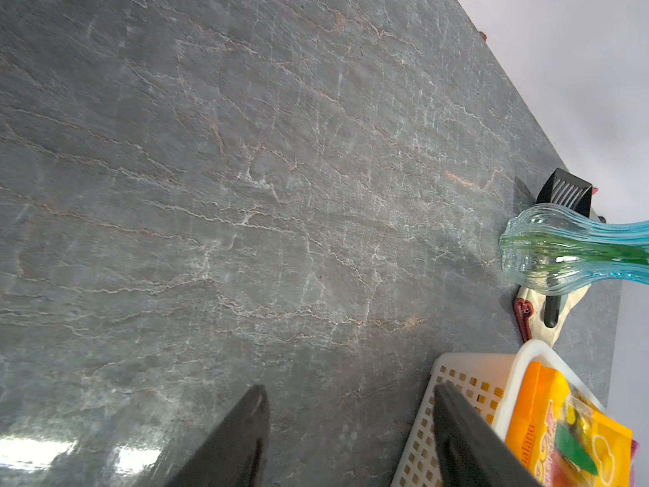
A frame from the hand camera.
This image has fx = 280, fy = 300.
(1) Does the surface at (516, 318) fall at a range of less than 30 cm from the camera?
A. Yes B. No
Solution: B
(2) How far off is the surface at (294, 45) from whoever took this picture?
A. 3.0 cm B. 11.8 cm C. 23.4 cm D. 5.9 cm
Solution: C
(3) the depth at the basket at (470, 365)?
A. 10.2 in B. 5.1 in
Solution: A
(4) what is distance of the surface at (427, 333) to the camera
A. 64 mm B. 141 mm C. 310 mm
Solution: C
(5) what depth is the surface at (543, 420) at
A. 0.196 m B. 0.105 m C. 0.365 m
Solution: A
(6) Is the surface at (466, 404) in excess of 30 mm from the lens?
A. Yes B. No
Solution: A
